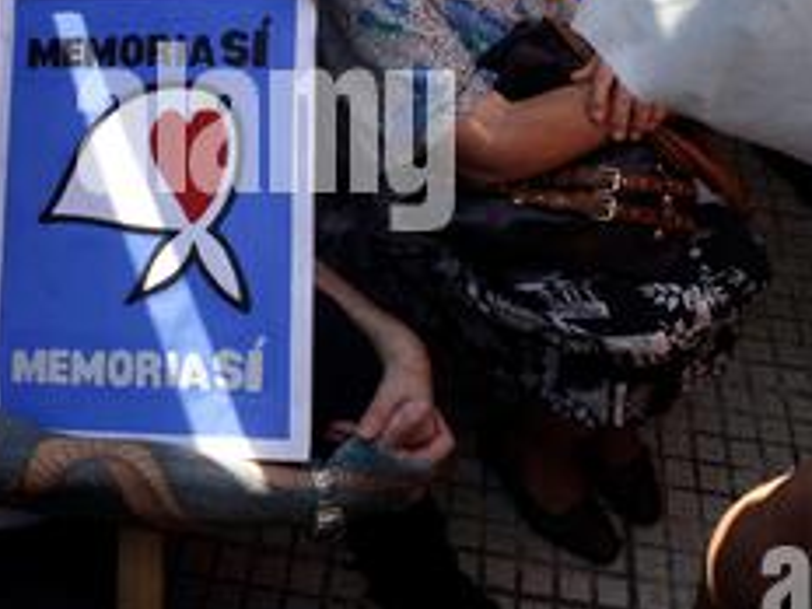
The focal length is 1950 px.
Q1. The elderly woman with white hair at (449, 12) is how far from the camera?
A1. Approximately 213.4 centimeters.

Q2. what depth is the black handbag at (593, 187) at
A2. It's about 208.0 centimeters away.

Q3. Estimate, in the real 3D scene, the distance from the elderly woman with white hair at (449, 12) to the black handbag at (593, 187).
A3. Just about 24.8 centimeters.

